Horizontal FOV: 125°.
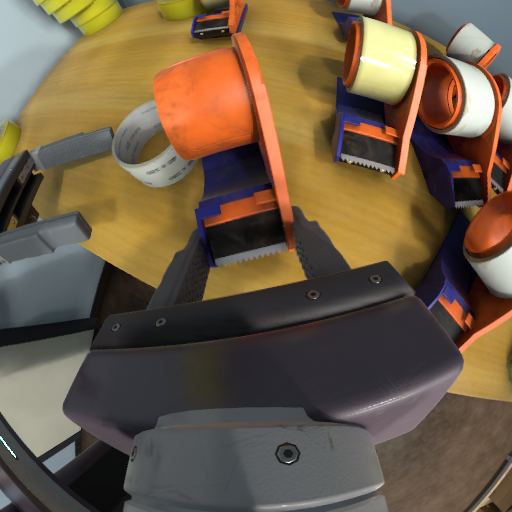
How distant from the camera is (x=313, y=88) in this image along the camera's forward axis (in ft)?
0.739

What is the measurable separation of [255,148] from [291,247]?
0.356 feet

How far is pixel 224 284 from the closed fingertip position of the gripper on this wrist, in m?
0.056

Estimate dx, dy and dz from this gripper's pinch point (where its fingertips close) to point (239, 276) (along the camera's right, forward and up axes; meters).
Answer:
(-0.008, 0.024, -0.038)

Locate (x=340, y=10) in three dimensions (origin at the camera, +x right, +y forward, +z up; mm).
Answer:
(158, 246, 460)

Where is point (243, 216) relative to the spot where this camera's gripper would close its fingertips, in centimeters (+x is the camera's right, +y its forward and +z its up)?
(-0.2, -2.5, 0.7)

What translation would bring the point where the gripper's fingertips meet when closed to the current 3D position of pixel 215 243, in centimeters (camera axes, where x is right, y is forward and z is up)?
(-2.2, -2.0, -1.1)

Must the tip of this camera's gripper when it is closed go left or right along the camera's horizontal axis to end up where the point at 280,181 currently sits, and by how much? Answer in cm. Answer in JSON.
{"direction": "right", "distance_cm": 2.1}

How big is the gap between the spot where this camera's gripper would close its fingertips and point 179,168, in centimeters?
9.6

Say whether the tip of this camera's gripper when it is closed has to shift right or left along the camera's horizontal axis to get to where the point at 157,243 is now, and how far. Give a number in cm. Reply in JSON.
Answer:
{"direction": "left", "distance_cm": 9.1}

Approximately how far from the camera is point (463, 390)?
0.169 metres

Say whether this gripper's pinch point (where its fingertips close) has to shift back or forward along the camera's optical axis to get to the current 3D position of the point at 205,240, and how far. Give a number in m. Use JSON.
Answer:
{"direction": "back", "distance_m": 0.026}

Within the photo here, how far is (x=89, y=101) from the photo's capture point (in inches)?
10.39

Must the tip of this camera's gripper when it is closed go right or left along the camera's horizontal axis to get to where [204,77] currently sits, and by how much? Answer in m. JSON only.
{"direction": "left", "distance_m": 0.023}

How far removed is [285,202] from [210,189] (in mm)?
73

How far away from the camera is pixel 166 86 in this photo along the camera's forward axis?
10.5 centimetres

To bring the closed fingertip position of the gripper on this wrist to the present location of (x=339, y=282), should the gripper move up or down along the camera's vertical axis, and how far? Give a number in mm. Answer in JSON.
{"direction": "down", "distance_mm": 28}

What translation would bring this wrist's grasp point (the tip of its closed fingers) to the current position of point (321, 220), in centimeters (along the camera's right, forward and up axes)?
(6.6, 2.3, 1.2)

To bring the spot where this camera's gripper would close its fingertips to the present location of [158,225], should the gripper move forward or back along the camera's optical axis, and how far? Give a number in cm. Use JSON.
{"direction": "forward", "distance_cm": 3.7}

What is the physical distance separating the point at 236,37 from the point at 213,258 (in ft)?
0.484
